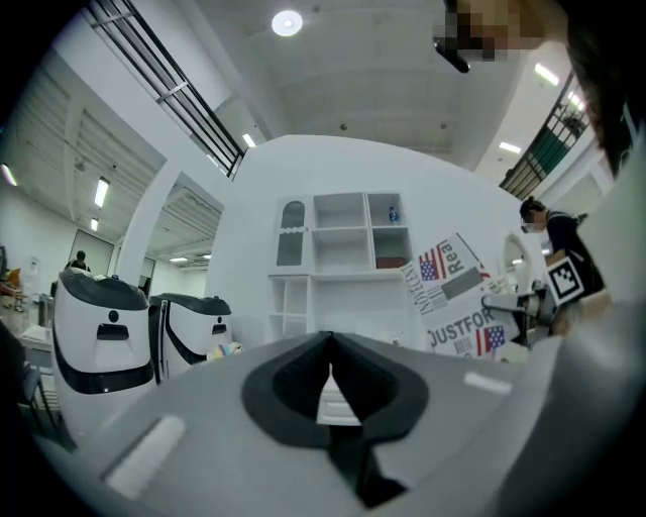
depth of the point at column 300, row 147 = 201 cm
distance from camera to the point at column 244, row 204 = 182 cm
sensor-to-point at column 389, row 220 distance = 127 cm
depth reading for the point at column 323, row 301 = 118 cm
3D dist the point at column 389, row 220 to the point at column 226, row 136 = 307 cm
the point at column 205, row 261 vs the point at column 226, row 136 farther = The point at column 205, row 261
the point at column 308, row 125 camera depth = 375 cm
